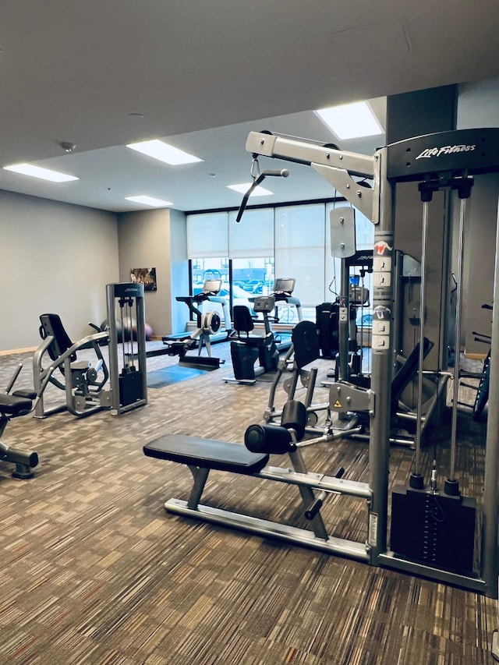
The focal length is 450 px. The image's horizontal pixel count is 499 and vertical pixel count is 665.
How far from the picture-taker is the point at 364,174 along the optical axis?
1858 millimetres

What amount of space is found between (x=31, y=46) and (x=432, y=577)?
3.59 metres

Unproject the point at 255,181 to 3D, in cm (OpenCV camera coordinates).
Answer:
(3, -73, 218)

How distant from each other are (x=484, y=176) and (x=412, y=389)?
16.4ft

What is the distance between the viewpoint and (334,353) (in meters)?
4.11

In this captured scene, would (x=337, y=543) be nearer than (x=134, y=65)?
Yes

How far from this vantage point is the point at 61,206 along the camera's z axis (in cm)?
920

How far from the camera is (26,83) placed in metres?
3.32

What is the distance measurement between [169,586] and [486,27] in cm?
329

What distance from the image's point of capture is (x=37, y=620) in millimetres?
1603

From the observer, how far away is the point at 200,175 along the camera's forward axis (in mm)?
7102

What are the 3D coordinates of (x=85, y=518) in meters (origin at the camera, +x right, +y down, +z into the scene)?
(-0.83, 0.95, 2.30)

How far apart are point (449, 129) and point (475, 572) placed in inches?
126

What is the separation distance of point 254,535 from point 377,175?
1684 mm

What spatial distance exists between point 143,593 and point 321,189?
7.61m

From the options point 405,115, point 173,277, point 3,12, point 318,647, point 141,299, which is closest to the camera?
point 318,647

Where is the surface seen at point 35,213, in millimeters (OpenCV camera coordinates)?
(-4080, -2274, 8648)

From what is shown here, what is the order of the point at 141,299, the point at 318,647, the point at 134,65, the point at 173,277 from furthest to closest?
the point at 173,277
the point at 141,299
the point at 134,65
the point at 318,647

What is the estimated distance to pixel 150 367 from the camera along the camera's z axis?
680 cm

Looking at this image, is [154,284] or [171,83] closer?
[171,83]

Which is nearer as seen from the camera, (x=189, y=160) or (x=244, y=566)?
(x=244, y=566)

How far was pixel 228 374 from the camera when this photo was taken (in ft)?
20.5

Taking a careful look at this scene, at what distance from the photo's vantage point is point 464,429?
379 centimetres
